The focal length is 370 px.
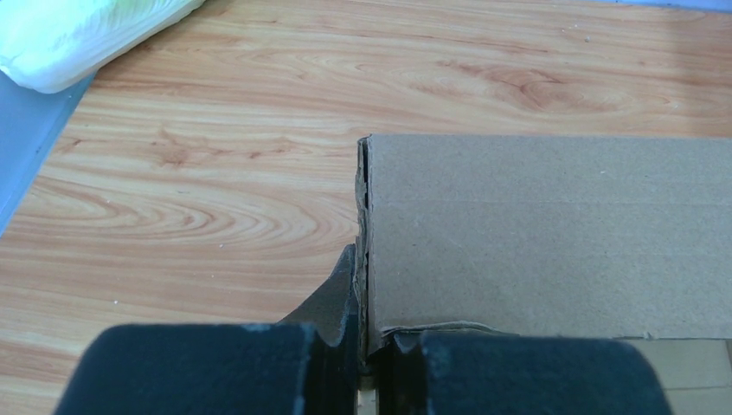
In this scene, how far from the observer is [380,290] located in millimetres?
76

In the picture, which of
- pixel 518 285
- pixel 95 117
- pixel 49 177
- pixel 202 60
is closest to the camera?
pixel 518 285

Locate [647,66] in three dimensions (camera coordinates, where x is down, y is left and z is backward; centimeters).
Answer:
(-15.0, -30.0, -39.0)

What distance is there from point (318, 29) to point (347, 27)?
0.031 meters

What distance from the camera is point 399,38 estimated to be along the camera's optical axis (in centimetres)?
39.9

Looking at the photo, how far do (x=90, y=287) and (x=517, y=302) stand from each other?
1.018 feet

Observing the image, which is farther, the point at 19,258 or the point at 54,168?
the point at 54,168

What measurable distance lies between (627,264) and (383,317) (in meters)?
0.056

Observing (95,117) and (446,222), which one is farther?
(95,117)

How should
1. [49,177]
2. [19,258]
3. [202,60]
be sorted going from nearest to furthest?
[19,258] → [49,177] → [202,60]

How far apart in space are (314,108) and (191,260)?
6.77 inches

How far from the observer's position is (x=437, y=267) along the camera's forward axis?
8.0 cm

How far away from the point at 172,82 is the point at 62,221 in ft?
0.516

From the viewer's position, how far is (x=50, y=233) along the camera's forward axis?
0.294 metres

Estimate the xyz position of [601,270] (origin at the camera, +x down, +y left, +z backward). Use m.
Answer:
(0.014, -0.052, -0.081)

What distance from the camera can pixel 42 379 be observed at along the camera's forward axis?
24.8 cm

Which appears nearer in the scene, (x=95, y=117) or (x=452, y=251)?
(x=452, y=251)

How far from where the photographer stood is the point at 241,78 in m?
0.369

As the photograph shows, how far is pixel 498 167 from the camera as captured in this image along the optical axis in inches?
3.71

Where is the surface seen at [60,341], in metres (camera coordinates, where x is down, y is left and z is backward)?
(0.093, 0.211, -0.259)

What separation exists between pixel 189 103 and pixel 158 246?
143 mm

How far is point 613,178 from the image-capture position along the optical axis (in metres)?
0.094

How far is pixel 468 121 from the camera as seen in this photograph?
0.351 metres
